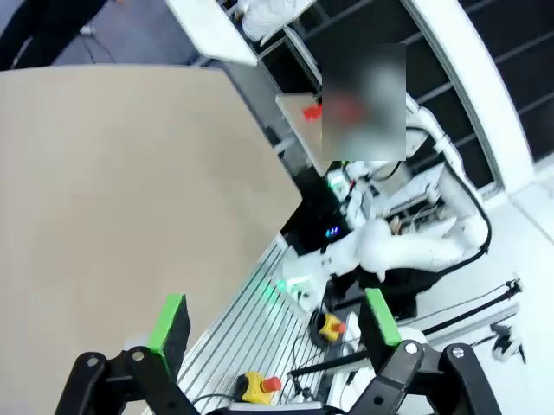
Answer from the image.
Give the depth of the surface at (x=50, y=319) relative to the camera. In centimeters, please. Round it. 32 cm
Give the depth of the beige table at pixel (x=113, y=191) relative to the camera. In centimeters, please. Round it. 50 cm
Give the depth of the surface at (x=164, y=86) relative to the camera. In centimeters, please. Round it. 75 cm
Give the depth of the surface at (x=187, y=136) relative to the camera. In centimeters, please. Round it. 75 cm
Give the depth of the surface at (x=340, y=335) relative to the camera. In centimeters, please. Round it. 118 cm
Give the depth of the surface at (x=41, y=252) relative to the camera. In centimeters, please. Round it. 34 cm
